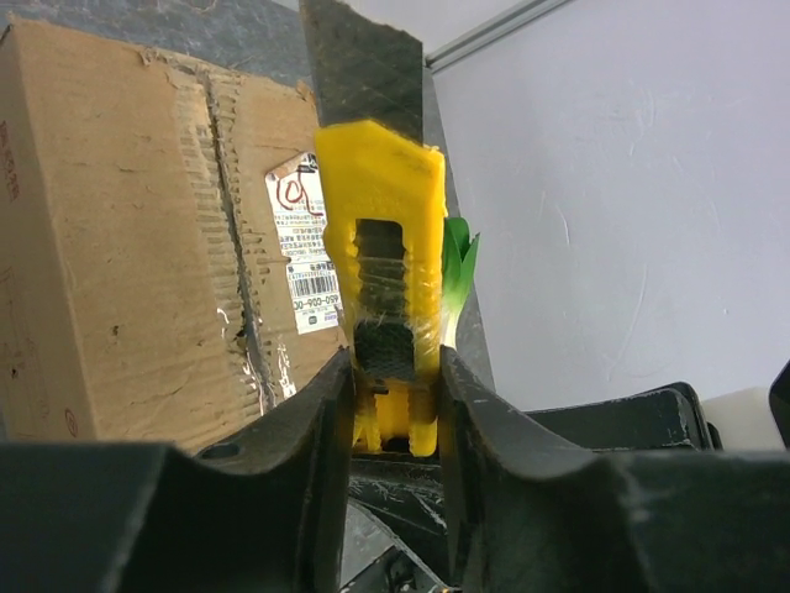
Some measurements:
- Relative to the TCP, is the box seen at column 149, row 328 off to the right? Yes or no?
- no
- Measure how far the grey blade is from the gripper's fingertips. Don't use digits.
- nine centimetres
